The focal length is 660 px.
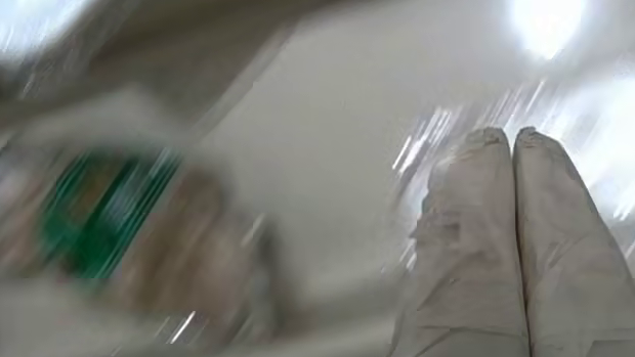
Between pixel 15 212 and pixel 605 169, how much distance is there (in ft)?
1.545

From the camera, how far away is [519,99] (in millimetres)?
552

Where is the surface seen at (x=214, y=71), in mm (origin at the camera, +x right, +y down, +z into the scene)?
(-90, -97, 631)

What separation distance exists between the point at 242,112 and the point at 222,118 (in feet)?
0.063

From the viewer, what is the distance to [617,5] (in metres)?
0.523

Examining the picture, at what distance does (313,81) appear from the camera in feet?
1.983

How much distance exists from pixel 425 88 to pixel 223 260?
0.233 meters

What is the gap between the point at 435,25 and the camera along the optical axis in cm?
57.1

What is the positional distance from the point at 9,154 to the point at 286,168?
10.47 inches

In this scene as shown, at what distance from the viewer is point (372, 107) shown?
0.590 metres

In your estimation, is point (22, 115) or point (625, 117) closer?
point (625, 117)

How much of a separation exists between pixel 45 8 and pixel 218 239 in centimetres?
25.4

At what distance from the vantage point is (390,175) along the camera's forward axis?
587 millimetres

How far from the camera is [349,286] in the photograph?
601 mm

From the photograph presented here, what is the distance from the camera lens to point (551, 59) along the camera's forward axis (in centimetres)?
54.2

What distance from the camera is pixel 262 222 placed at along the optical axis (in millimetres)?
622

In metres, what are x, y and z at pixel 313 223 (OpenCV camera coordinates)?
(-0.002, 0.040, 0.609)

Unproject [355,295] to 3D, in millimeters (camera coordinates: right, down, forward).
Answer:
(35, 104, 600)

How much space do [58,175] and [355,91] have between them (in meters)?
0.255

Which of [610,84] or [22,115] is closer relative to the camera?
[610,84]
